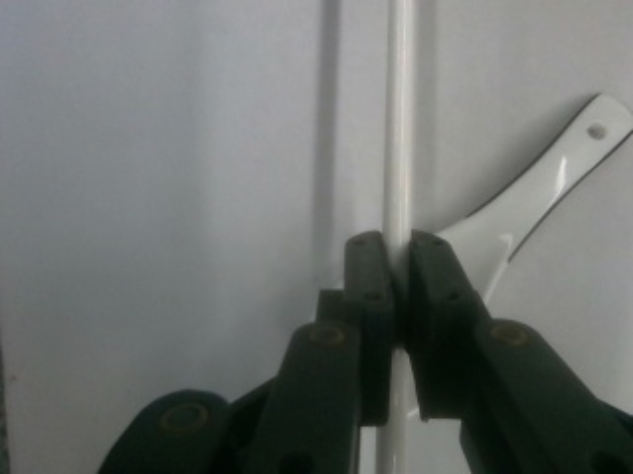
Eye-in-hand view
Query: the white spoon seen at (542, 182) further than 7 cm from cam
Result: Yes
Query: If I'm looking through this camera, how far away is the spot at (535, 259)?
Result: 14.4 cm or so.
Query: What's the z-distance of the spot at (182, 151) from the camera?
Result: Its depth is about 12.8 cm.
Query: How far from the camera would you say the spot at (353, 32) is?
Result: The camera is 12.8 cm from the spot at (353, 32).
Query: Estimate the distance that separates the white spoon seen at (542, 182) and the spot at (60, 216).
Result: Around 14.3 cm, point to point.
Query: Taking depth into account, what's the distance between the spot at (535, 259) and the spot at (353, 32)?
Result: Best guess: 9.7 cm.
